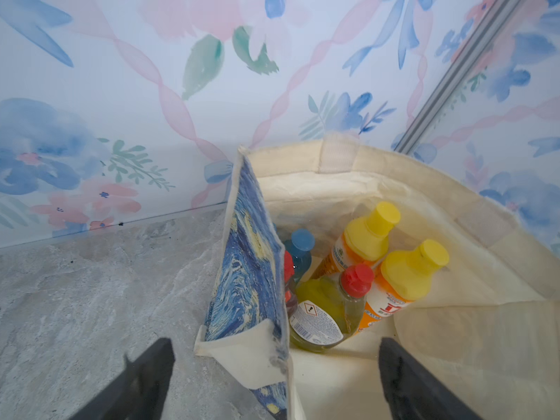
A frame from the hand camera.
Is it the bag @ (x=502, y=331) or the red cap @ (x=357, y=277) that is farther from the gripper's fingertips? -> The bag
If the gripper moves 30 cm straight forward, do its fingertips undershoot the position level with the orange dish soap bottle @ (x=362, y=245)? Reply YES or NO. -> NO
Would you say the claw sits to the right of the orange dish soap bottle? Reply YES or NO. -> NO
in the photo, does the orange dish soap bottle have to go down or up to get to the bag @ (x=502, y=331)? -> Down
